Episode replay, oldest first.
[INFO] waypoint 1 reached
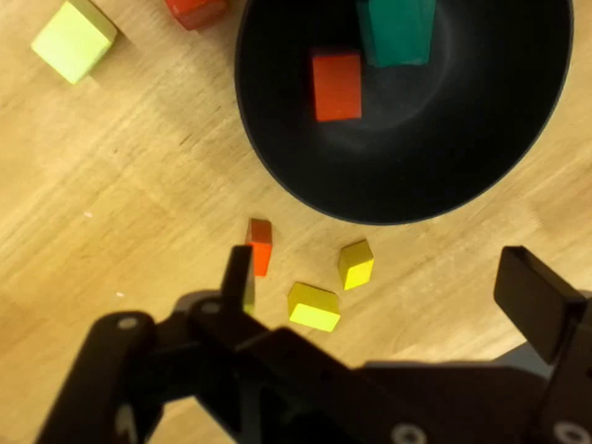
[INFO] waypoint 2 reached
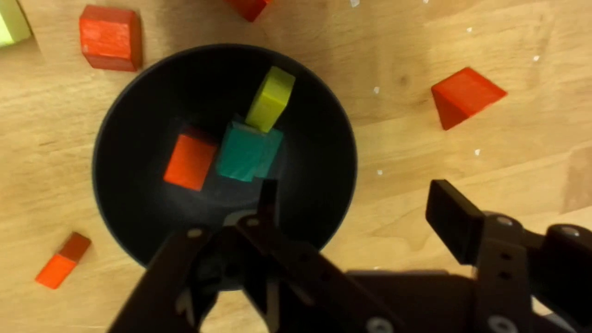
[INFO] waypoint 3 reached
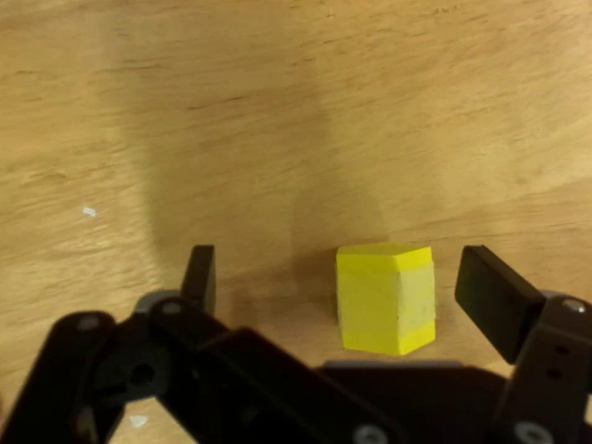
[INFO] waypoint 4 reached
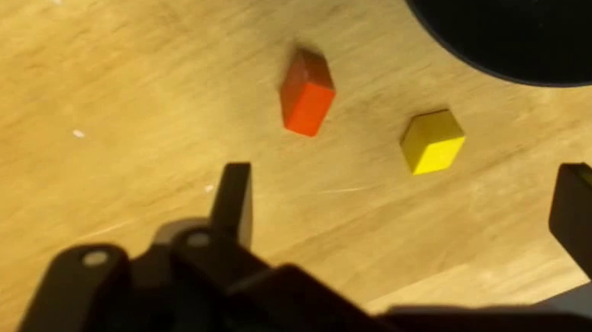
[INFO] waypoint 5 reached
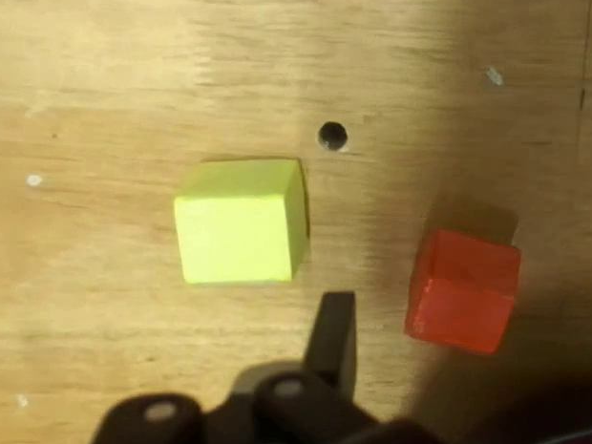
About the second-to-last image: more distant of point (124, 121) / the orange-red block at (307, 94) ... point (124, 121)
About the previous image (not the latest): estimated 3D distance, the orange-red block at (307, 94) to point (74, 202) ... 0.157 meters
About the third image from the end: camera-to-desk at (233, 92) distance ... 0.199 meters
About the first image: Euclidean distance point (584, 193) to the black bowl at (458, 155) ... 0.135 meters
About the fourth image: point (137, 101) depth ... 0.289 meters
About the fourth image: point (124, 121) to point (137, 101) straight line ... 0.015 meters
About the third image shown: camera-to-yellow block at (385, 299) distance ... 0.183 meters
